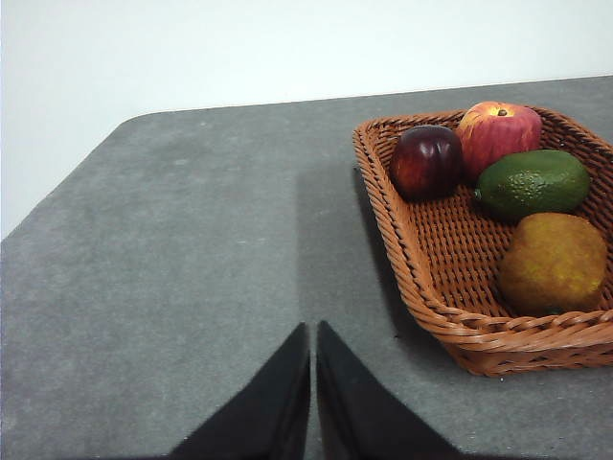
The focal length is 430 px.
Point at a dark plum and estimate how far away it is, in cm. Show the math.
Position in the image: (427, 161)
Endpoints: (426, 126), (426, 200)
Apparent size = 200 - 126 = 74 px
Actual size ≈ 6.3 cm
Depth = focal length · actual size / apparent size = 430 · 6.3 / 74 = 36.6 cm
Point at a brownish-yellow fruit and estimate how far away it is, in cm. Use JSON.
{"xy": [552, 264], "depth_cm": 24.1}
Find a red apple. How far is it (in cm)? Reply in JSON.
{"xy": [499, 134], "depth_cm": 35.7}
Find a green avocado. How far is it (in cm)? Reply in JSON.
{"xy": [532, 183], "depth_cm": 31.8}
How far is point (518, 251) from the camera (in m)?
0.259
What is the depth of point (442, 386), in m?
0.240
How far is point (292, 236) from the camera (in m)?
0.374
